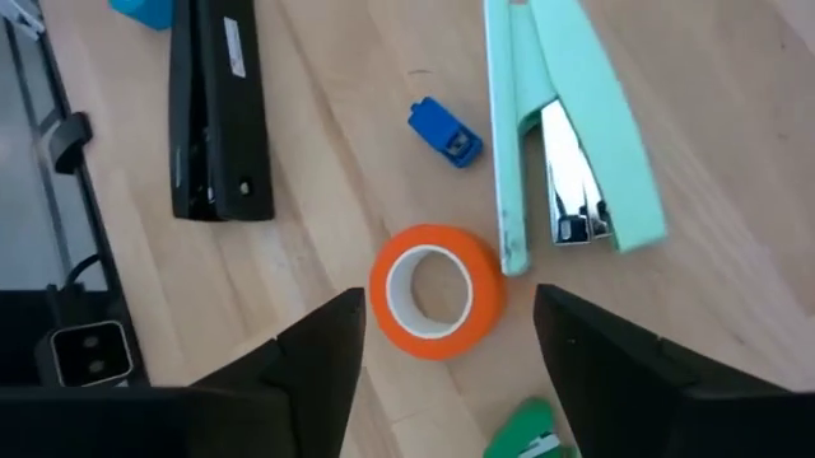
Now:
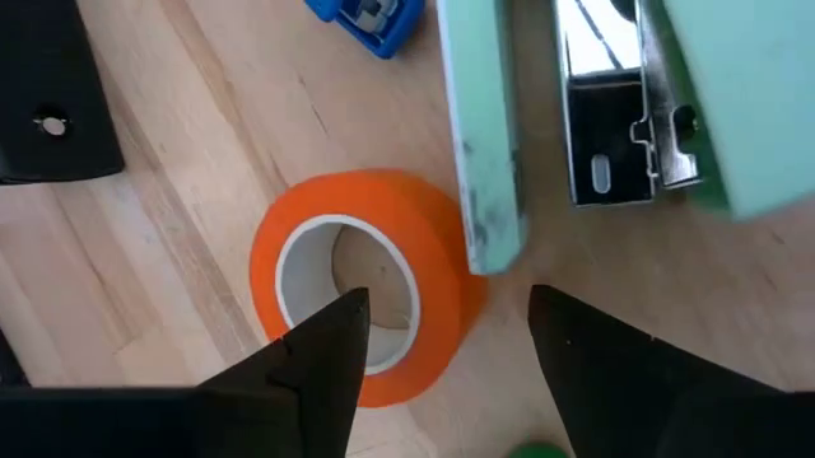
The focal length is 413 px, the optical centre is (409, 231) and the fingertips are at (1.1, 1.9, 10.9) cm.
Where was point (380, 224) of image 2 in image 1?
[455, 249]
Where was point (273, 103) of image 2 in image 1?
[386, 187]
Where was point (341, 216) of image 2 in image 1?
[434, 245]
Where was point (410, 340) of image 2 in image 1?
[463, 318]
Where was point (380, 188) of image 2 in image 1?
[456, 232]
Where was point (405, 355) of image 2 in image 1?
[459, 327]
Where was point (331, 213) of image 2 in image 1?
[428, 243]
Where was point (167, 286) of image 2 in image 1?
[287, 297]
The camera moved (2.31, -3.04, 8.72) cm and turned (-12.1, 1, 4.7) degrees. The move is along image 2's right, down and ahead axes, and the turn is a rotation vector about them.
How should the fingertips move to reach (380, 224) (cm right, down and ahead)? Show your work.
In image 1: (455, 249)
Lens distortion: small
Without the rotation = (455, 249) rotated by (12.1, -1, -4.7) degrees = (446, 158)
Shift in x = 446 - 380 = 66 px
Pixels from centre = 446 - 409 = 37 px
Depth = (focal length * move right - pixels from centre * move ahead) / shift = (413 * 2.31 - 37 * 8.72) / 66 = (954.03 - 322.64) / 66 = 631.39 / 66 = 9.6 cm
Right of the camera = (x - centre x) * depth / focal length = (380 - 409) * 9.6 / 413 = -0.7 cm
Down from the camera = (y - centre y) * depth / focal length = (224 - 231) * 9.6 / 413 = -0.2 cm
Offset = (right, down, depth) - fingertips = (-0.7, -0.2, 9.6) - (1.1, 1.9, 10.9) = (-1.8, -2.1, -1.3) cm
Between the fingers? no
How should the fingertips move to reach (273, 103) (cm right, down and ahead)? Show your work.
In image 1: (386, 187)
Lens distortion: small
Without the rotation = (386, 187) rotated by (12.1, -1, -4.7) degrees = (370, 98)
Shift in x = 370 - 273 = 97 px
Pixels from centre = 370 - 409 = -39 px
Depth = (focal length * move right - pixels from centre * move ahead) / shift = (413 * 2.31 - (-39) * 8.72) / 97 = (954.03 - (-340.08)) / 97 = 1294.11 / 97 = 13.3 cm
Right of the camera = (x - centre x) * depth / focal length = (273 - 409) * 13.3 / 413 = -4.4 cm
Down from the camera = (y - centre y) * depth / focal length = (103 - 231) * 13.3 / 413 = -4.1 cm
Offset = (right, down, depth) - fingertips = (-4.4, -4.1, 13.3) - (1.1, 1.9, 10.9) = (-5.5, -6.0, 2.4) cm
Between the fingers? no
